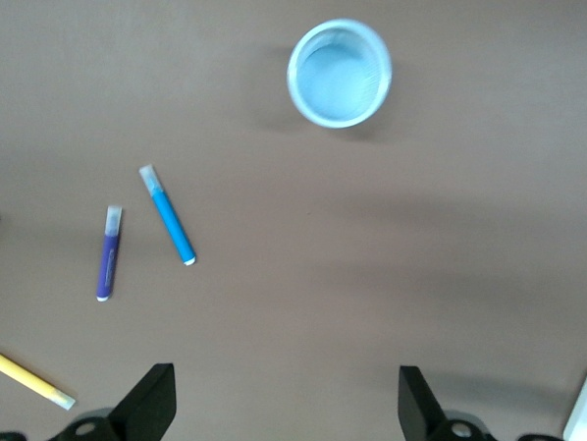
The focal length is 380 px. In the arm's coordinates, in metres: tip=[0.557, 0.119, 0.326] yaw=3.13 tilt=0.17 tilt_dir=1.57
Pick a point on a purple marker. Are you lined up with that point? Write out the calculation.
Purple marker: pixel (114, 211)
Going straight down, the gripper lands at: (304, 210)
Error right in the image ≈ -0.236 m
Error up in the image ≈ 0.002 m
Image right, in the arm's axes = (cos(yaw), sin(yaw)) = (cos(3.13), sin(3.13)) = (-1.000, 0.012)
Image up, in the arm's axes = (-sin(yaw), cos(yaw)) = (-0.012, -1.000)
Move = error right × image right + error up × image up = -0.236 × (-1.000, 0.012) + 0.002 × (-0.012, -1.000) = (0.236, -0.005) m
Goal = tip + move = (0.557, 0.119) + (0.236, -0.005) = (0.793, 0.114) m
Distance to move = √(0.236² + (-0.005)²) = 0.236 m
Lined up (within 0.02 m)? 0.236 ≥ 0.02, so no
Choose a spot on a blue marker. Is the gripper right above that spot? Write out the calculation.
Blue marker: pixel (160, 198)
Going straight down, the gripper lands at: (304, 210)
Error right in the image ≈ -0.175 m
Error up in the image ≈ 0.018 m
Image right, in the arm's axes = (cos(yaw), sin(yaw)) = (cos(3.13), sin(3.13)) = (-1.000, 0.012)
Image up, in the arm's axes = (-sin(yaw), cos(yaw)) = (-0.012, -1.000)
Move = error right × image right + error up × image up = -0.175 × (-1.000, 0.012) + 0.018 × (-0.012, -1.000) = (0.175, -0.020) m
Goal = tip + move = (0.557, 0.119) + (0.175, -0.020) = (0.732, 0.099) m
Distance to move = √(0.175² + (-0.020)²) = 0.176 m
Lined up (within 0.02 m)? 0.176 ≥ 0.02, so no
